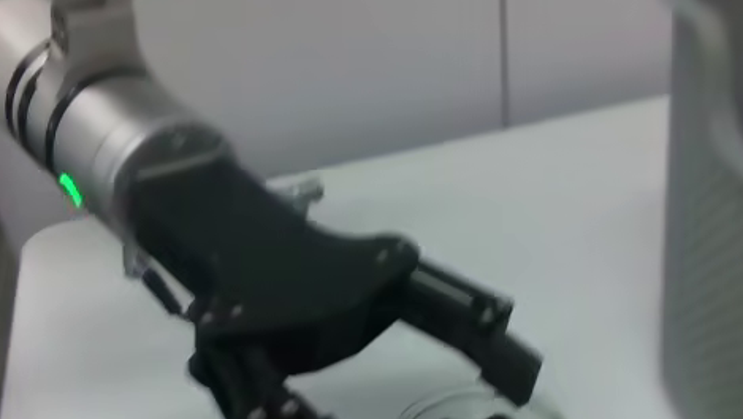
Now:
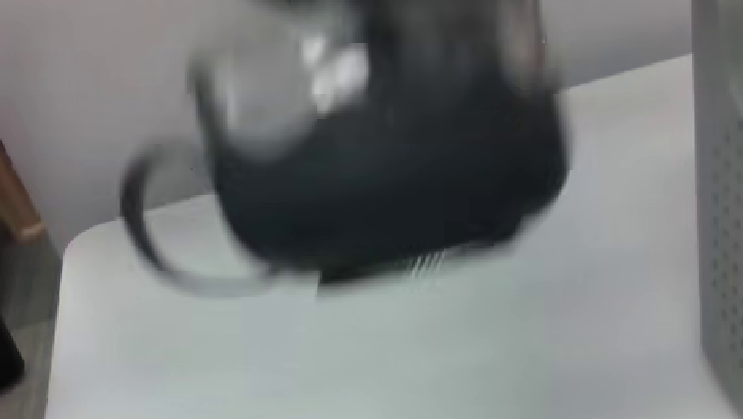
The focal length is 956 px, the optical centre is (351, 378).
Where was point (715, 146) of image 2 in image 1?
[688, 184]
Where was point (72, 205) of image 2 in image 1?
[32, 202]
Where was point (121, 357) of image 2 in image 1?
[82, 357]
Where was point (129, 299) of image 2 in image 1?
[91, 299]
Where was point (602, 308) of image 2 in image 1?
[564, 334]
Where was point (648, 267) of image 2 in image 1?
[608, 297]
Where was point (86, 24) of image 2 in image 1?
hidden
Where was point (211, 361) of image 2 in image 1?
[176, 365]
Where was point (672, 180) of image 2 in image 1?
[631, 216]
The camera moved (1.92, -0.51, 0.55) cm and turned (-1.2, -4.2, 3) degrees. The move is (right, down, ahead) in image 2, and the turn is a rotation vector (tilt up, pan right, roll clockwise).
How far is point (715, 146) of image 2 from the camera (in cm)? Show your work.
Match in image 1: (688, 184)
Lens distortion: small
With the camera's turn undone = (688, 184) rotated by (1.2, 4.2, -3) degrees = (759, 137)
Parallax in x = 759 − 715 = 44 px
Pixels from centre = 759 − 351 = 408 px
Depth = (focal length × move right − pixels from centre × move ahead) ÷ parallax = (956 × 1.92 − 408 × 0.55) ÷ 44 = (1835.52 − 224.4) ÷ 44 = 1611.12 ÷ 44 = 36.6 cm
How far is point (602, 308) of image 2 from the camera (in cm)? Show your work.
Match in image 1: (564, 334)
Lens distortion: small
With the camera's turn undone = (564, 334) rotated by (1.2, 4.2, -3) degrees = (636, 300)
Parallax in x = 636 − 602 = 34 px
Pixels from centre = 636 − 351 = 285 px
Depth = (focal length × move right − pixels from centre × move ahead) ÷ parallax = (956 × 1.92 − 285 × 0.55) ÷ 34 = (1835.52 − 156.75) ÷ 34 = 1678.77 ÷ 34 = 49.4 cm
